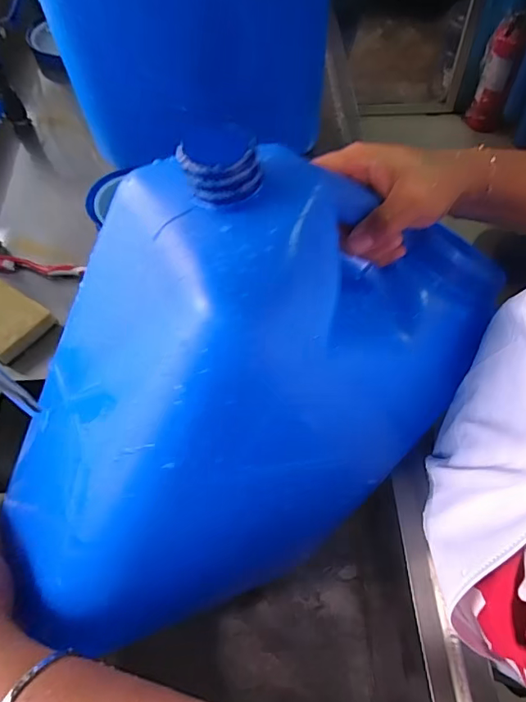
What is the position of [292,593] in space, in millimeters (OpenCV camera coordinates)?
(59, 405, 770)

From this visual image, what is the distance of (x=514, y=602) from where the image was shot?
20.2cm

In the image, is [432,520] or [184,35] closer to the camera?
[432,520]

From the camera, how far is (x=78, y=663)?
324 millimetres

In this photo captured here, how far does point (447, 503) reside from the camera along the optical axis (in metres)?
0.281

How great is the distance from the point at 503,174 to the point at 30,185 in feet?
2.523

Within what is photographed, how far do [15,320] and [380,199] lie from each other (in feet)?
1.517

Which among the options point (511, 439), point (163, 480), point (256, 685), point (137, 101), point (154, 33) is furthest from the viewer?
point (256, 685)

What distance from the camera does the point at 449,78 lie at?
2.127 m

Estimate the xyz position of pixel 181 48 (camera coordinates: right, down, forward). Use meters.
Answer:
(-0.085, -0.350, 0.583)

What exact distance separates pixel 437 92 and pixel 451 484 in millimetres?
2447

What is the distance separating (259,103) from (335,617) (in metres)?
0.783

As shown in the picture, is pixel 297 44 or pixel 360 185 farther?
pixel 297 44

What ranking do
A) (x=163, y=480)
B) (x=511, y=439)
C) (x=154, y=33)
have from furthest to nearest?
(x=154, y=33) → (x=163, y=480) → (x=511, y=439)

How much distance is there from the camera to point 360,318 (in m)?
0.318

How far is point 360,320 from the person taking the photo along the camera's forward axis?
12.41 inches

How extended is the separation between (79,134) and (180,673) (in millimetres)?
859

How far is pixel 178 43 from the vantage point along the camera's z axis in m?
0.577

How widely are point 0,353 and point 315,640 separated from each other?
23.99 inches

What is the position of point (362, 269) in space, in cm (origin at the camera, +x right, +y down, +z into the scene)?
(8.2, -6.2, 36.1)

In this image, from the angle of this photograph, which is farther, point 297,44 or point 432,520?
point 297,44

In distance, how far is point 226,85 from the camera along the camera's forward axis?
24.83 inches

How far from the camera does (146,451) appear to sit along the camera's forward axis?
0.884ft
